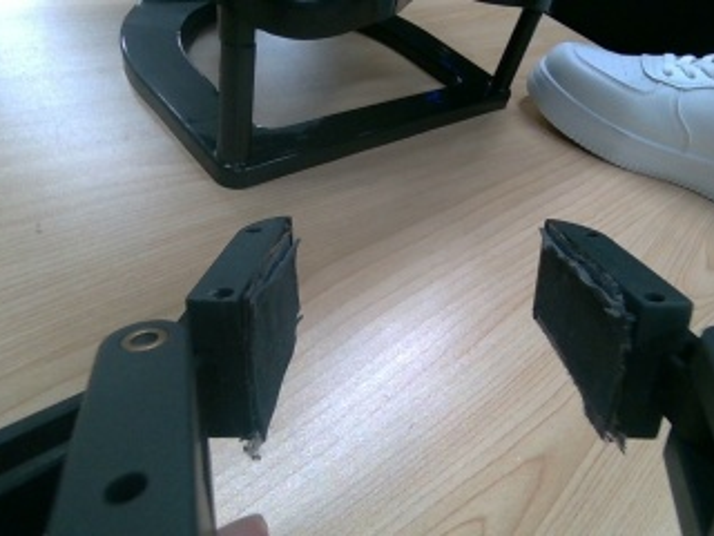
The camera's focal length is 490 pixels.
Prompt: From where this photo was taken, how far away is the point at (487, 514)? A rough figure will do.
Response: The point at (487, 514) sits about 18 centimetres away.

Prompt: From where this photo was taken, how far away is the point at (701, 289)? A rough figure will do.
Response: The point at (701, 289) sits about 30 centimetres away.

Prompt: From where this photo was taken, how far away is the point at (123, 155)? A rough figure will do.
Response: The point at (123, 155) sits about 27 centimetres away.

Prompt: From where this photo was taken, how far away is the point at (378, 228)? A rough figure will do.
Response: The point at (378, 228) sits about 27 centimetres away.

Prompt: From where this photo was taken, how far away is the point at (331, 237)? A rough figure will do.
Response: The point at (331, 237) sits about 26 centimetres away.

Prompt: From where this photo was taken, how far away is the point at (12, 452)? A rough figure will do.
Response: The point at (12, 452) sits about 7 centimetres away.

